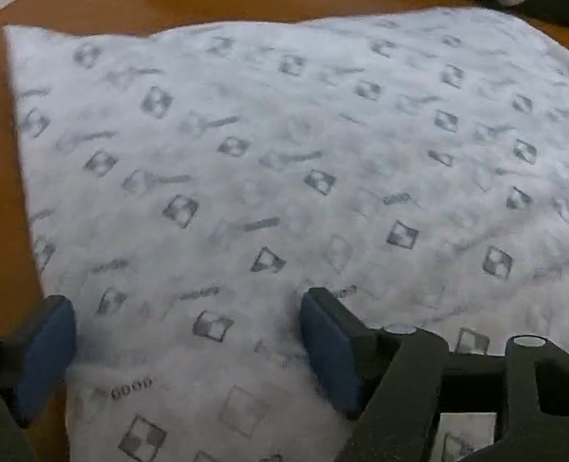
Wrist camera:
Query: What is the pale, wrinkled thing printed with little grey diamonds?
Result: a piece of patterned fabric
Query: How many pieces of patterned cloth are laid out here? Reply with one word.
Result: One
Query: distance from camera to the point at (48,237)? Roughly is fine.
Result: In this image, the depth of the point at (48,237) is roughly 16cm.
Query: Looking at this photo, would you say the point at (399,315) is nearer to the camera than the white patterned garment at (333,181)? Return a boolean.
Result: True
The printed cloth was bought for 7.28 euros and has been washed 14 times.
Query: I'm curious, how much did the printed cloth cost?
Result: 7.28 euros
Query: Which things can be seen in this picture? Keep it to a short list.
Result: patterned white fabric, brown surface, gripper fingers
